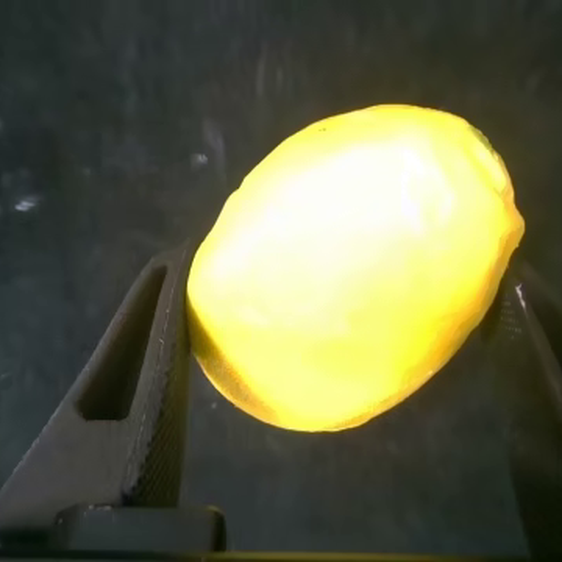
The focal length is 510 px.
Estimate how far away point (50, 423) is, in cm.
8.6
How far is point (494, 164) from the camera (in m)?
0.106
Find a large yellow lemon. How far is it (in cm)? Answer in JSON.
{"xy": [348, 267], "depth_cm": 9.9}
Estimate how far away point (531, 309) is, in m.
0.106
